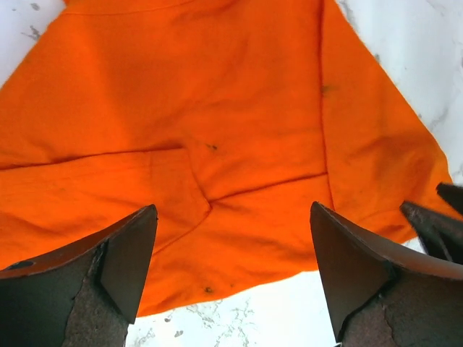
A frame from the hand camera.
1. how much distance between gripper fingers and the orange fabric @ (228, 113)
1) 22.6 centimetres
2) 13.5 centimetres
2
